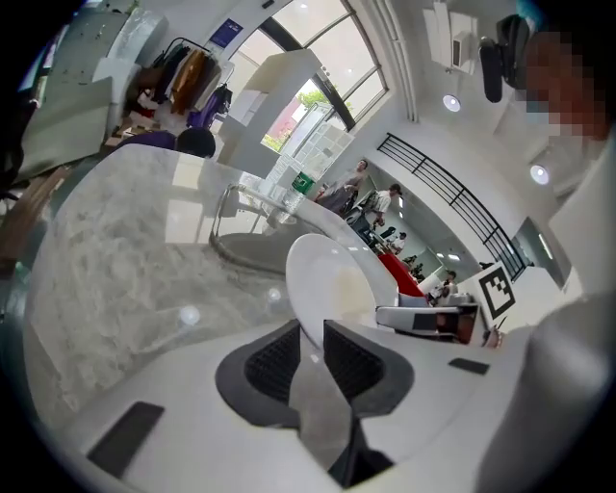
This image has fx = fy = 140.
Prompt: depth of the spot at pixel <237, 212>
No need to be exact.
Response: 27 cm

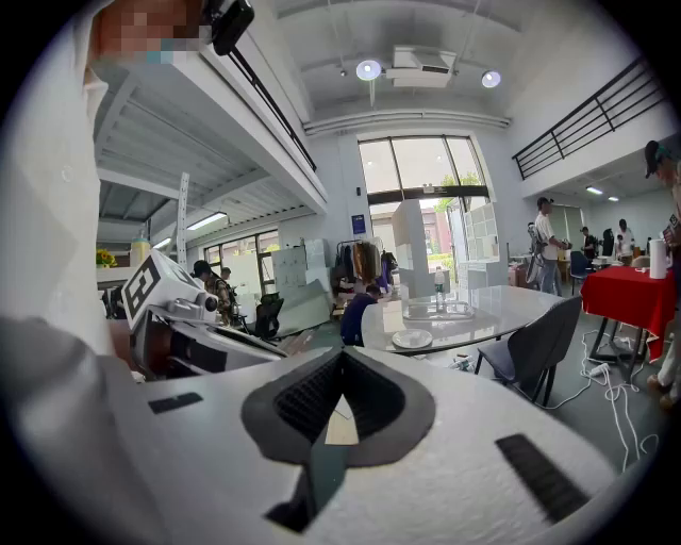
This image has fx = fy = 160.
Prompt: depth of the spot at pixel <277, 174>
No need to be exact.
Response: 189 cm

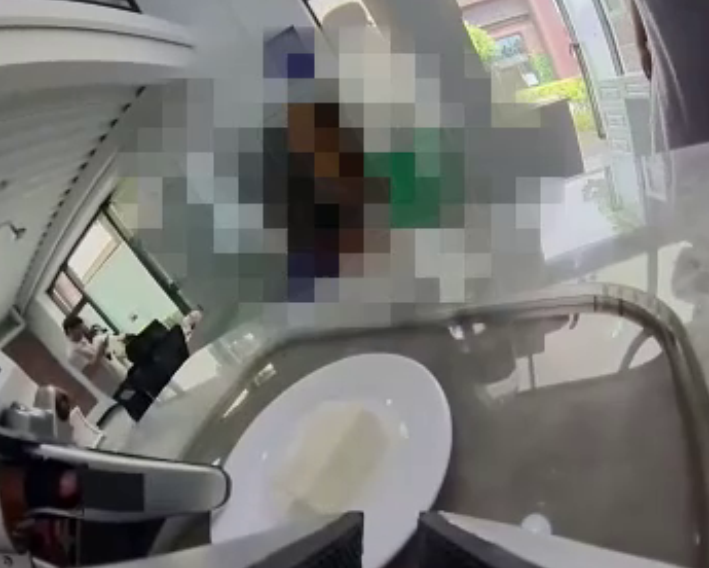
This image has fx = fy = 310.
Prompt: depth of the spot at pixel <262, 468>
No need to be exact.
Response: 17 cm

